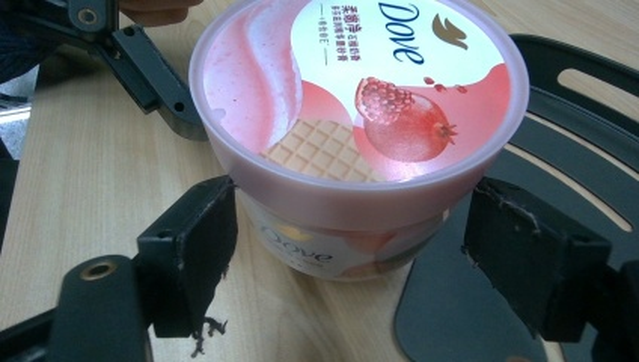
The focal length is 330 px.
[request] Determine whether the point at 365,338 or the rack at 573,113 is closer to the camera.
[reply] point at 365,338
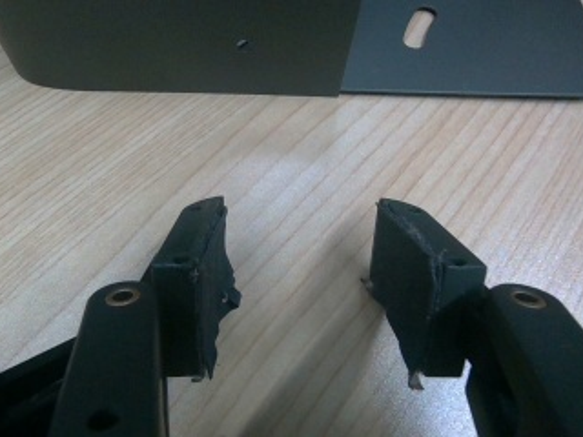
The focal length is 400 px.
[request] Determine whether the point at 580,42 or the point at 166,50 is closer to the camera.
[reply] point at 166,50
